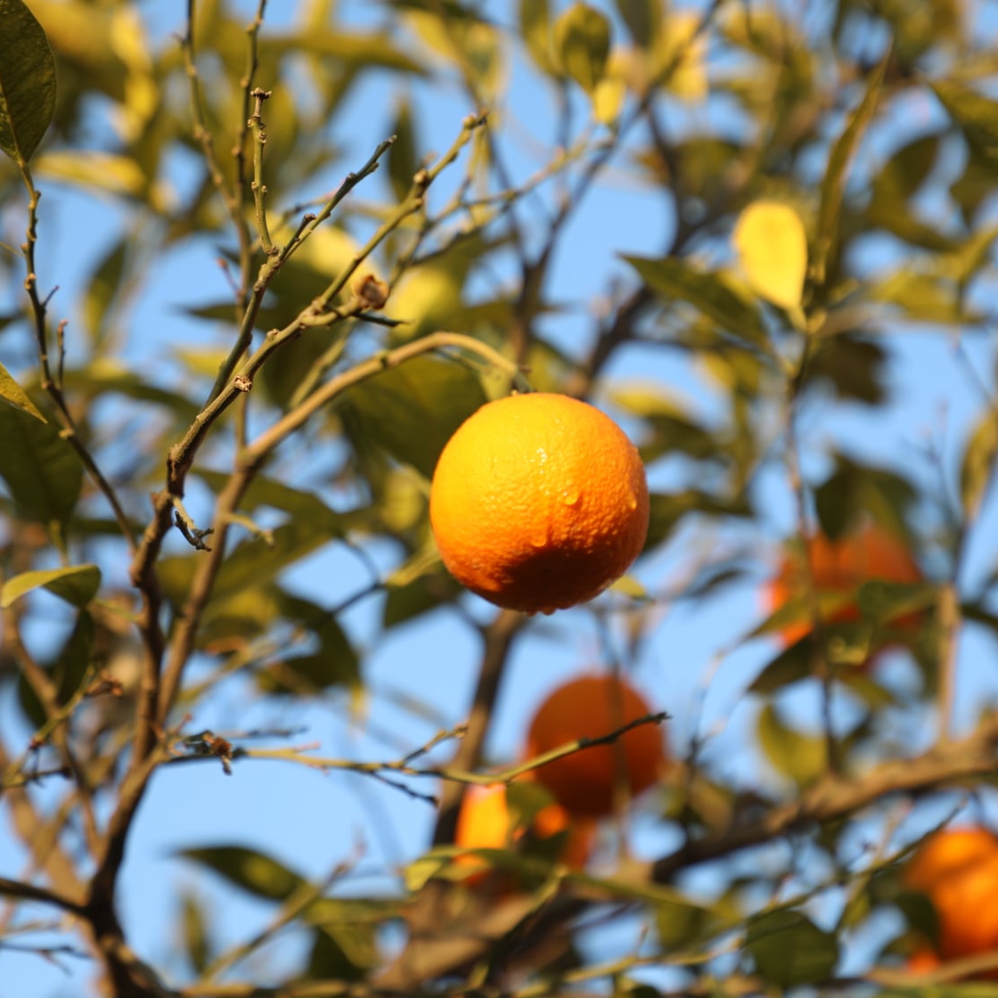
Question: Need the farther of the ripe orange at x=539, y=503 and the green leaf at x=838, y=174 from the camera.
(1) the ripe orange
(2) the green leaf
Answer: 2

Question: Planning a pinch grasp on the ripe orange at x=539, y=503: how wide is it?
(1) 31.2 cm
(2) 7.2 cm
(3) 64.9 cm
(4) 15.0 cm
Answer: 2

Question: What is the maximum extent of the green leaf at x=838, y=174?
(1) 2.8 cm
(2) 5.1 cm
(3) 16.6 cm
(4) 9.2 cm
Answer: 4

